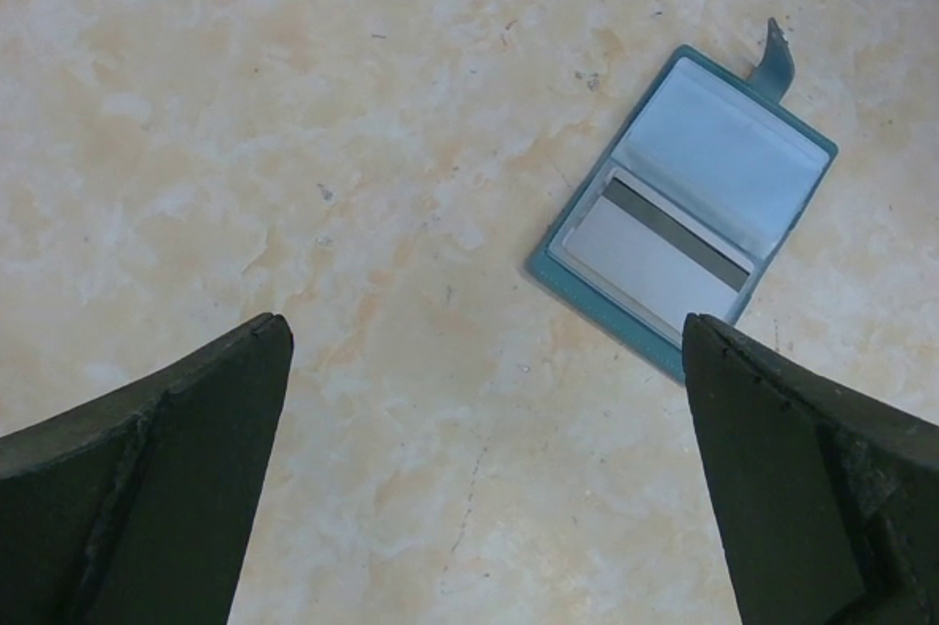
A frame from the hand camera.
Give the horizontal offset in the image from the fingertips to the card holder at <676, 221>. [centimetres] 9.8 cm to the right
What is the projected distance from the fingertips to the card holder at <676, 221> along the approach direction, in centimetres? 15.4 cm
